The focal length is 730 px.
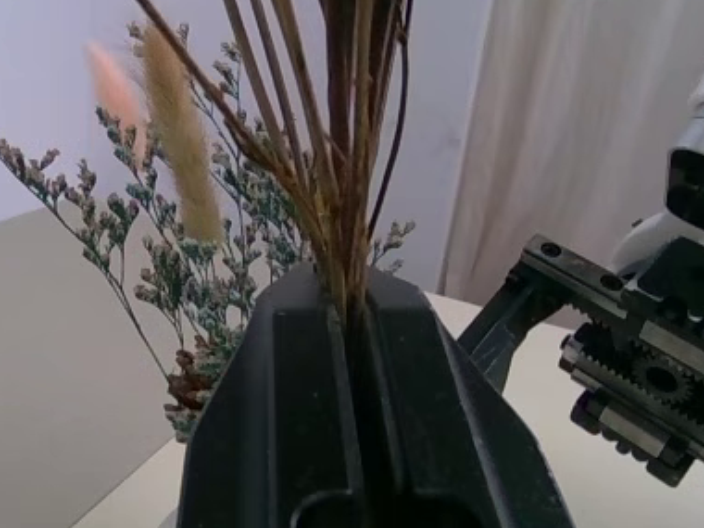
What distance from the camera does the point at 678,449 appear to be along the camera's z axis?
18.8 centimetres

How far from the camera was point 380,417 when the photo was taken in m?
0.07

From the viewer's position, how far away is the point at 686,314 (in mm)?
181

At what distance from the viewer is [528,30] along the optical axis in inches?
46.88

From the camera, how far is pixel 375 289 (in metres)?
0.08

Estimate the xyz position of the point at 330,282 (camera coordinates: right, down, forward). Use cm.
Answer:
(-0.3, 0.2, 8.2)

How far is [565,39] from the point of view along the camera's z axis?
46.60 inches

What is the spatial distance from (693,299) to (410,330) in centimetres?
13.1

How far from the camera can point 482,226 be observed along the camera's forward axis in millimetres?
1361

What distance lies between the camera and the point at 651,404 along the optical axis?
190 mm

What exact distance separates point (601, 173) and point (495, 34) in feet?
0.95

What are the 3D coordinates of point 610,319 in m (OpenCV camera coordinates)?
(0.063, 0.013, 0.189)

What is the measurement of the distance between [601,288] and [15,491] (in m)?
0.36

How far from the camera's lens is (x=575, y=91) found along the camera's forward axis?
1214 millimetres

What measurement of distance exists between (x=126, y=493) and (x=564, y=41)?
3.333ft

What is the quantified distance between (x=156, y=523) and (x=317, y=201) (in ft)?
1.24

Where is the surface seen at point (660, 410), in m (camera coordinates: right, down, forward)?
(0.074, 0.035, 0.189)
